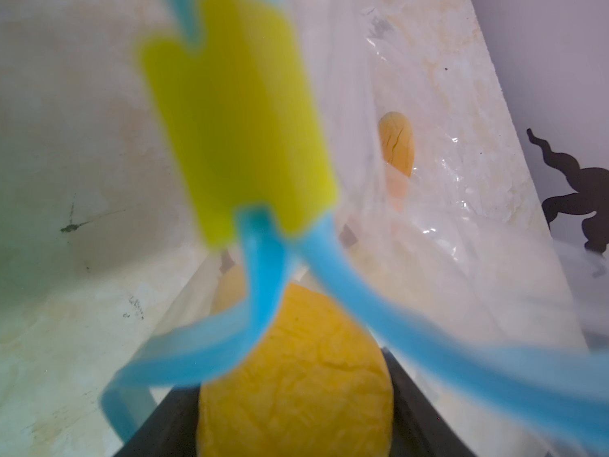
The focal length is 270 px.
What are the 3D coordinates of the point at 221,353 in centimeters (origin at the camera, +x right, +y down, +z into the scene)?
(-2.4, 3.3, 7.9)

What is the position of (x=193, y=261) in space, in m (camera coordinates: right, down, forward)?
(-0.077, 0.021, 0.187)

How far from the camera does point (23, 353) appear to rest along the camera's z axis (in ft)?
0.462

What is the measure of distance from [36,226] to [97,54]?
0.110m

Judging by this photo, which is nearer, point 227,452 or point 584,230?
point 227,452

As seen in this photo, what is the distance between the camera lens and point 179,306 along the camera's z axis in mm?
179

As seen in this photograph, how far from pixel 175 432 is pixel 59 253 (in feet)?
0.476

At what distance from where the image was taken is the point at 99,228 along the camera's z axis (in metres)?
0.161

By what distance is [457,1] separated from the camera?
403 mm

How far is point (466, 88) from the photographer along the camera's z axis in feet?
1.263

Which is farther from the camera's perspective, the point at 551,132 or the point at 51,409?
the point at 551,132

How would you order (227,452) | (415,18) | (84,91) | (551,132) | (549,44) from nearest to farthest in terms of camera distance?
(227,452)
(84,91)
(415,18)
(549,44)
(551,132)

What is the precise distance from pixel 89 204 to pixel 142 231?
0.033 m

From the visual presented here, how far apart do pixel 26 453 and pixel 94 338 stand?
0.054 meters

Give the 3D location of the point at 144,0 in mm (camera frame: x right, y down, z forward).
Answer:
(-118, -158, 186)

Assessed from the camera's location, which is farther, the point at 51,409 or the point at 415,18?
the point at 415,18

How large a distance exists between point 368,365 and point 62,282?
0.173 metres

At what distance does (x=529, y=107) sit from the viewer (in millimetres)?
471

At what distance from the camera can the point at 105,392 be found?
0.156m

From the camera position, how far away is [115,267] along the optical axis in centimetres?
16.4

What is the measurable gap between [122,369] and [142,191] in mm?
102

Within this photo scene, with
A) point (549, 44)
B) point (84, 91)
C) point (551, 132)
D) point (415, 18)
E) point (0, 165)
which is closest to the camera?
point (0, 165)

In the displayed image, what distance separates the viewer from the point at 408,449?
73mm
